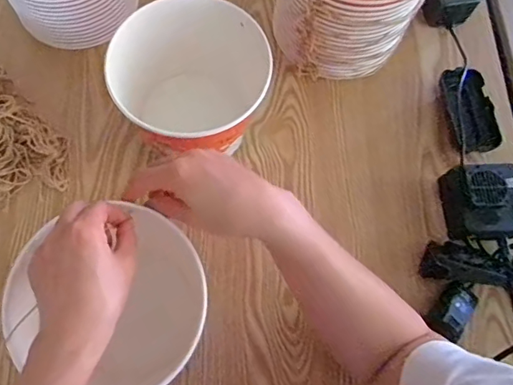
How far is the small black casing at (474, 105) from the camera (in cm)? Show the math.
Endpoints: (457, 67), (480, 153)
Real size ≈ 10.7 cm
Size in the image = √((480 - 457)² + (153 - 67)²) = 89 px
Focal length ≈ 480 px
Distance from the camera = focal length · real size / size in the image = 480 · 10.7 / 89 = 57.7 cm
